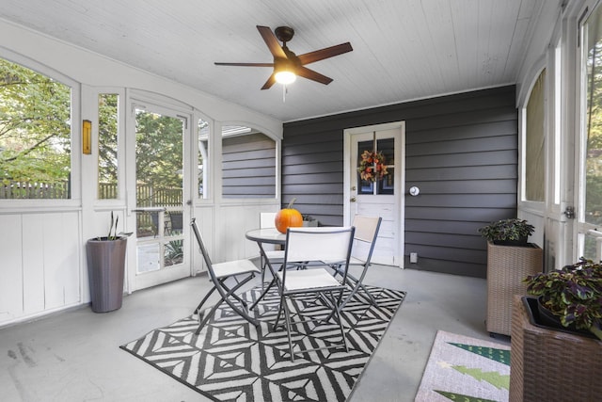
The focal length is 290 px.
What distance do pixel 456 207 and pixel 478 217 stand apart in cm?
29

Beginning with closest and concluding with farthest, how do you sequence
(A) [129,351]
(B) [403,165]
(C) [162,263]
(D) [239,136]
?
(A) [129,351], (C) [162,263], (B) [403,165], (D) [239,136]

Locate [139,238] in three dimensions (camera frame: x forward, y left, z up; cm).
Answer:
(340, 192, -45)

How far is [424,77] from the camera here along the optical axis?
11.6 ft

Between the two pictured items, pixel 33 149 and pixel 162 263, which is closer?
pixel 33 149

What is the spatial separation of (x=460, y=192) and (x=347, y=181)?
1.70 meters

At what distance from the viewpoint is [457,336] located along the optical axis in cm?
224

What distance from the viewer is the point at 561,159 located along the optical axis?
6.20 ft

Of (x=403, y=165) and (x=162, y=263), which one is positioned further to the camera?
(x=403, y=165)

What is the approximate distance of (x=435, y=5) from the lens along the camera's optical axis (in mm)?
2203

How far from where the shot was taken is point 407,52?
115 inches

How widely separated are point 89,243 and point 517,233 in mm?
3759

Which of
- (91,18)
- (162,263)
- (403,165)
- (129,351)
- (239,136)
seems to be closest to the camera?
(129,351)

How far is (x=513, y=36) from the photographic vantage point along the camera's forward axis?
2604 millimetres

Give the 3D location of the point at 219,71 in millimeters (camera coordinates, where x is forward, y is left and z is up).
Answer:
(3367, 960, 1532)

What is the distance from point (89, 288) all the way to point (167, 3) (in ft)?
8.98

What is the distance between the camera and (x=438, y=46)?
2.81 m

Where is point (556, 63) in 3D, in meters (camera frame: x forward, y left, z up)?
(1.96, -1.75, 0.94)

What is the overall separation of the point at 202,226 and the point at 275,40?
9.08 ft

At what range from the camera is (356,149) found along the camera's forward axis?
4871 mm

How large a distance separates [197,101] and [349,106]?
235 cm

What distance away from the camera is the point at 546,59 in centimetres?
213
